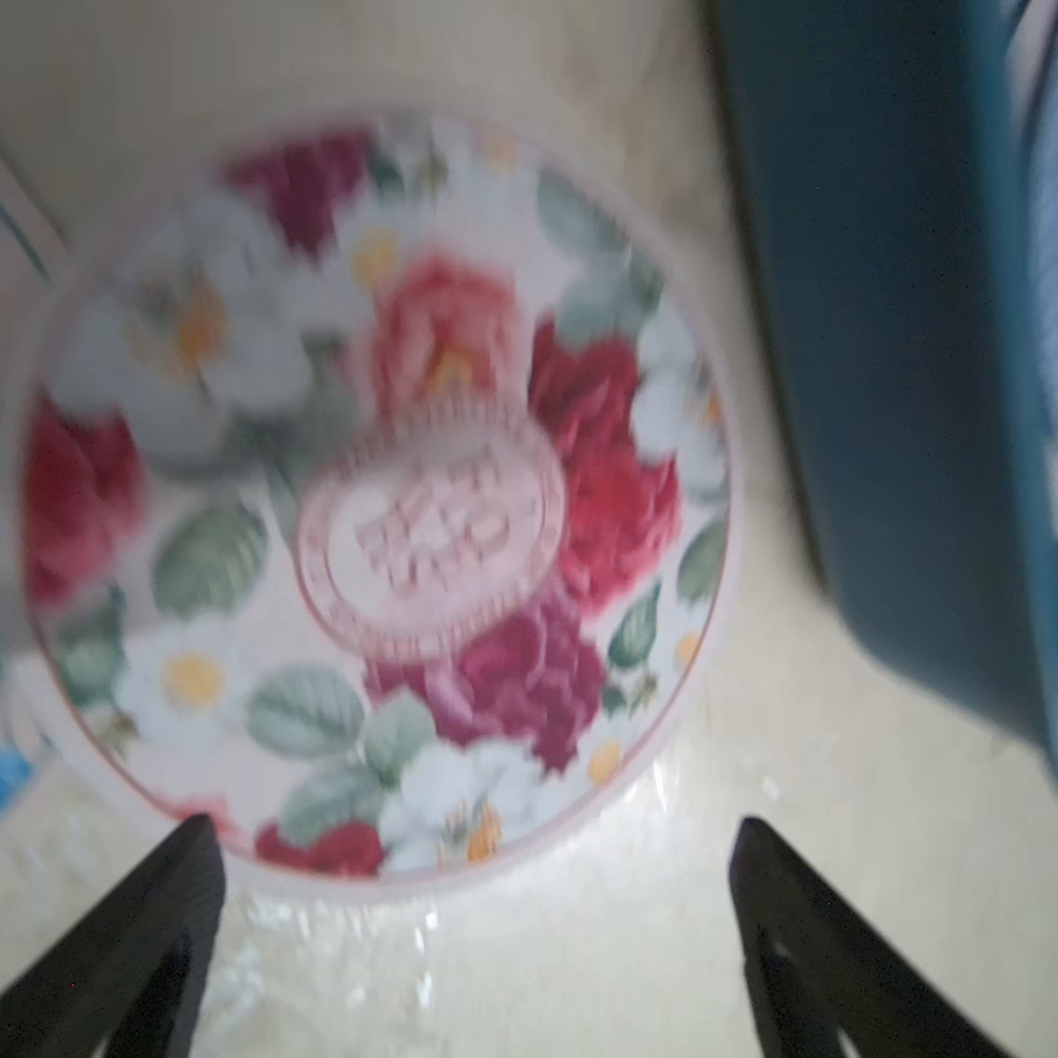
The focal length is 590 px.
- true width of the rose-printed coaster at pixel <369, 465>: 16.4 cm.
